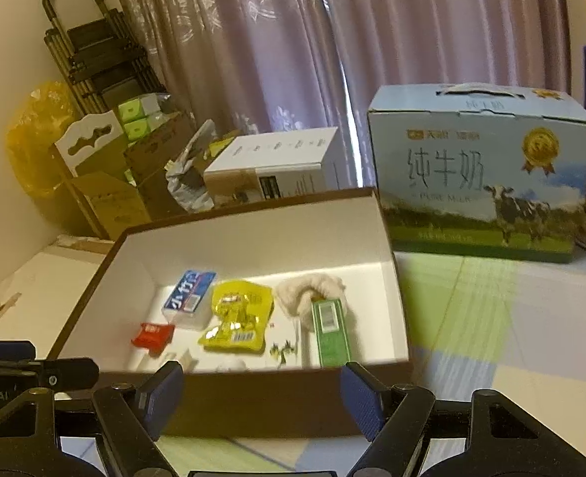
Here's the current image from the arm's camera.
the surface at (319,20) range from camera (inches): 47.7
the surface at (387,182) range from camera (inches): 17.8
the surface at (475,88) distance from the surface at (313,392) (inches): 16.0
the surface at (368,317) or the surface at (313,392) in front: surface at (313,392)
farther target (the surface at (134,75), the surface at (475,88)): surface at (134,75)
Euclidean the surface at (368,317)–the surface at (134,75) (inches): 72.3
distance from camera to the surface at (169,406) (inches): 4.1
